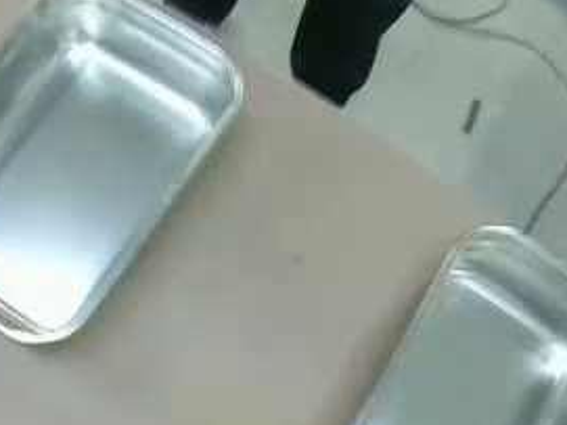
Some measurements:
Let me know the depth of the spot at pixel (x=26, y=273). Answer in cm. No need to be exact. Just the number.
40

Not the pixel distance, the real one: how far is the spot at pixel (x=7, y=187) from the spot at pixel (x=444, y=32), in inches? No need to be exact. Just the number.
55

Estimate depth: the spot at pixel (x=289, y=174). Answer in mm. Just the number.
444

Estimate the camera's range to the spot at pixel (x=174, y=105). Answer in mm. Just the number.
436

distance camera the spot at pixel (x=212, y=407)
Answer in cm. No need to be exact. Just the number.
39

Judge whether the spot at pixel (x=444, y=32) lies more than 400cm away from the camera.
No.

